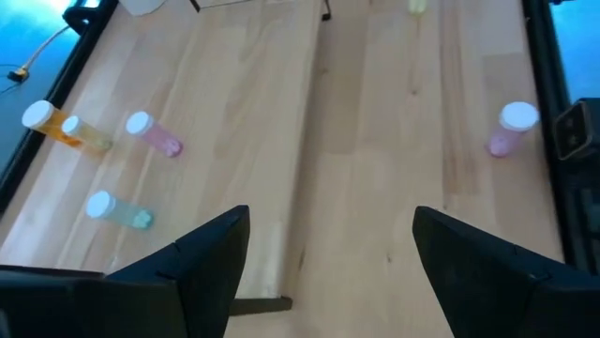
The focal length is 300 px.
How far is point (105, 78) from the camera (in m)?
0.535
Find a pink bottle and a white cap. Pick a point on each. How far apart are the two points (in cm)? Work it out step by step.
Pink bottle: pixel (142, 127), depth ≈ 30.9 cm
White cap: pixel (519, 115), depth ≈ 26.0 cm
Difference across the image ≈ 35.2 cm
Depth difference = 30.9 - 26.0 = 4.9 cm
Straight-line distance = sqrt(difference across the image^2 + depth difference^2) = sqrt(35.2^2 + 4.9^2) = 35.5 cm
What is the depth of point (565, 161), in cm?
27.6
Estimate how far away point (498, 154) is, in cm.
30.7
